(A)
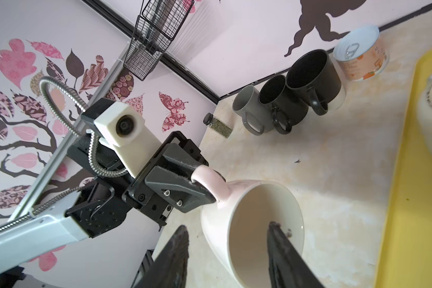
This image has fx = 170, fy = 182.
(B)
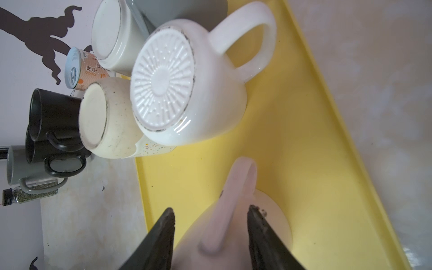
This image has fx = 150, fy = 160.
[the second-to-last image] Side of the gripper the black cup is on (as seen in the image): right
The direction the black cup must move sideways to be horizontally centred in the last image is right.
